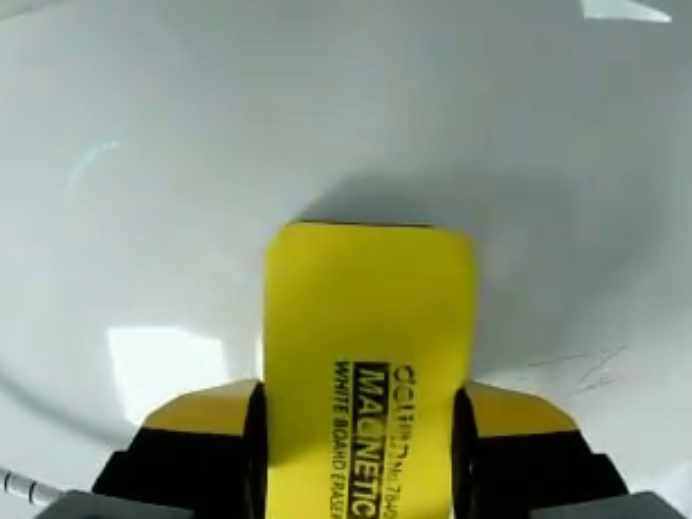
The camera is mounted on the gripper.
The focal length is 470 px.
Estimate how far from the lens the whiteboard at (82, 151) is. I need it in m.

0.135m

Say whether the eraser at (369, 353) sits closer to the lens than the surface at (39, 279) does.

yes

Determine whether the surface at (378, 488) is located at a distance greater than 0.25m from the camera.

no

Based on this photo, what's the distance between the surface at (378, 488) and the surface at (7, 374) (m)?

0.140m

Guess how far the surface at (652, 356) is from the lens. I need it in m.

0.136m

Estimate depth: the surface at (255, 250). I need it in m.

0.136m

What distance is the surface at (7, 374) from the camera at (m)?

0.143m

